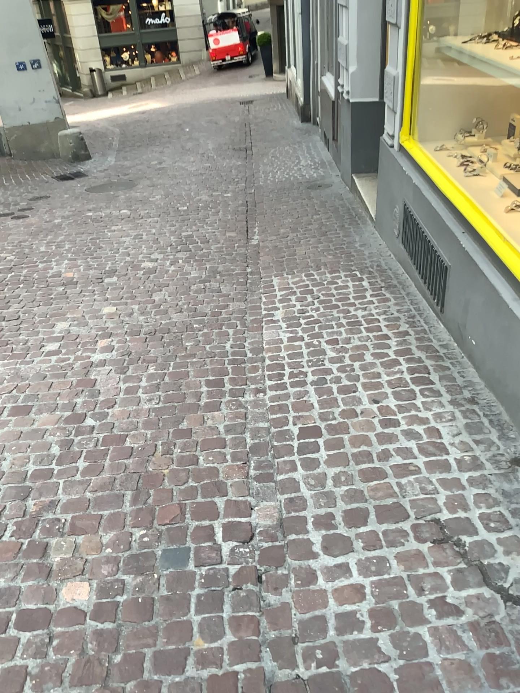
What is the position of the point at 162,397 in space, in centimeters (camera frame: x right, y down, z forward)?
(-48, 30, 288)

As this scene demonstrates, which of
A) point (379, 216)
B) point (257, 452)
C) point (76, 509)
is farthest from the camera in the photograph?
point (379, 216)

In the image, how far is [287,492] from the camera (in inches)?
86.7

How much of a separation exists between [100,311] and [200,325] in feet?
2.61

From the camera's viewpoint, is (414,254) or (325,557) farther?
(414,254)

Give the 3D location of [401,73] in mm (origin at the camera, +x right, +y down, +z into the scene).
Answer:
(982, -1839, 3980)

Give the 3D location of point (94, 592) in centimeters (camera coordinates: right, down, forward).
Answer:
(-52, 80, 182)

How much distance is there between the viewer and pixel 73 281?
14.9ft

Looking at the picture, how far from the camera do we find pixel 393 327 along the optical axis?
3.34m

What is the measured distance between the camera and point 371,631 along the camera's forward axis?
1632 millimetres

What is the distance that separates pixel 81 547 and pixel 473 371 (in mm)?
1939

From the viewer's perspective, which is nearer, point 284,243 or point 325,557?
point 325,557

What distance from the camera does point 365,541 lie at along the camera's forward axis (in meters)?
1.93

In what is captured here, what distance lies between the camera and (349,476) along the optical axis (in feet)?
7.34

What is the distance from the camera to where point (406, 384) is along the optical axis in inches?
109

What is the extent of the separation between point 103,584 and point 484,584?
3.88 ft

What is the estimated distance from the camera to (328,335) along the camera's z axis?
335cm

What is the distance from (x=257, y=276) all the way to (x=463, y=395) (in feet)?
6.90

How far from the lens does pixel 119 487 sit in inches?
89.6

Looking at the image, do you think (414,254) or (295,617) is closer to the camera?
(295,617)

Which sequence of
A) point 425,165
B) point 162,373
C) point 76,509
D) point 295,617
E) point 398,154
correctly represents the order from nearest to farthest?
point 295,617 < point 76,509 < point 162,373 < point 425,165 < point 398,154

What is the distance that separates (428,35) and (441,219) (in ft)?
5.16

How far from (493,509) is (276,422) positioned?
0.99 m
